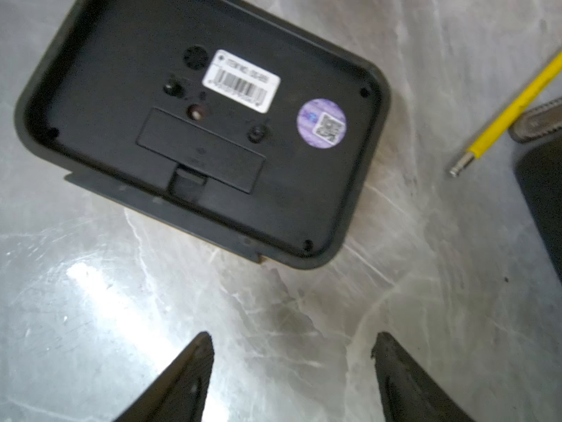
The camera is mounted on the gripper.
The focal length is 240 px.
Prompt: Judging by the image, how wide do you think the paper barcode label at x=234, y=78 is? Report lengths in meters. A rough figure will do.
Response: I'd put it at 0.02 meters.

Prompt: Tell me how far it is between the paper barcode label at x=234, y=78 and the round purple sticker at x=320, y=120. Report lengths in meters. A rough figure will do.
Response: The distance is about 0.05 meters.

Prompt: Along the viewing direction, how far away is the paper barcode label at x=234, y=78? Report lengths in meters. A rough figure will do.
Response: It's roughly 0.11 meters from the lens.

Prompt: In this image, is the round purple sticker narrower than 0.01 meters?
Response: No.

